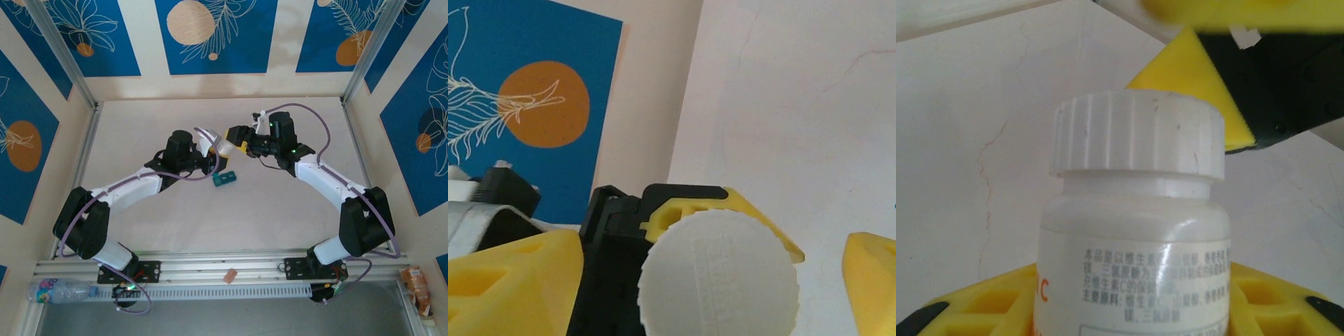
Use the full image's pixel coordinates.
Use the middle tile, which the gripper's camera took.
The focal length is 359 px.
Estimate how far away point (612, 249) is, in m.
0.160
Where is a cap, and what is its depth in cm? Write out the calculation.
Location: (718, 275)
Edge pixels: (641, 274), (796, 274)
Size in the image = 796 - 641 = 155 px
Actual size ~ 3.9 cm
Depth = focal length * actual size / size in the image = 359 * 3.9 / 155 = 9.0 cm
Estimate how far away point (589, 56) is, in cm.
68.7
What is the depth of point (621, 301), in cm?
15.6
